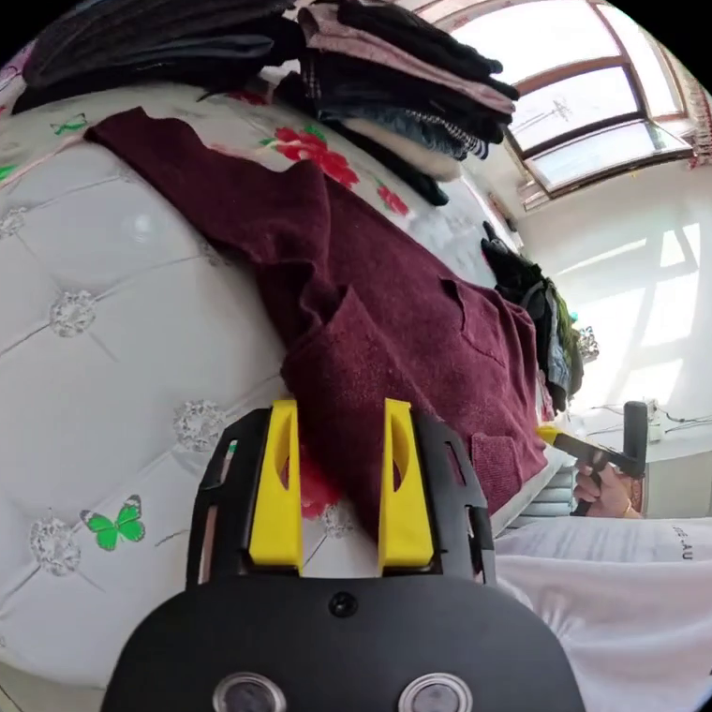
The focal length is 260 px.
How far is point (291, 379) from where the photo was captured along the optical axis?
0.206 m

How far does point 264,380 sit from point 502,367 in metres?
0.492

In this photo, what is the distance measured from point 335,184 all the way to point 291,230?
14.0 cm

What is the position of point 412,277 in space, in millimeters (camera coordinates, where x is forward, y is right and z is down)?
(381, 83, -117)

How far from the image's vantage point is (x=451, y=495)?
0.073 m

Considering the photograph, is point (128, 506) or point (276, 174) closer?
point (128, 506)

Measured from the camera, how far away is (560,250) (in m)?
2.070

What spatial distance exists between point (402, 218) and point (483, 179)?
7.626 ft

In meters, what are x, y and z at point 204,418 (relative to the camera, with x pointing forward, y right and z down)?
(0.169, -0.110, 0.042)

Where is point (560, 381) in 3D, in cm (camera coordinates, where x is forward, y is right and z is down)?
(96.4, 90.5, 7.6)

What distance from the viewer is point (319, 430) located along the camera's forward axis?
206mm

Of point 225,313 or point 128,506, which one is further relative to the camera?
point 225,313

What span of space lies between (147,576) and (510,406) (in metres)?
0.631

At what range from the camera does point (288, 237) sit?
243 mm

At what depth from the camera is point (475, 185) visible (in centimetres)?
175.1

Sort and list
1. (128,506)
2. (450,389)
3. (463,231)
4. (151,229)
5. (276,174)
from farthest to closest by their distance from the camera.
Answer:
(463,231) → (450,389) → (276,174) → (151,229) → (128,506)

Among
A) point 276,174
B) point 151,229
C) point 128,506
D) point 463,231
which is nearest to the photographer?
point 128,506

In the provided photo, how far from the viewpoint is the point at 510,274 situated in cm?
87.8

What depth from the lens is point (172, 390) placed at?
159 mm

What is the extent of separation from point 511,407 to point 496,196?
259.7 cm

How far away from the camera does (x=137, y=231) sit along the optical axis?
0.556 ft

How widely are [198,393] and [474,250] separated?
0.903m

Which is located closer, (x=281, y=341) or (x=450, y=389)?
(x=281, y=341)
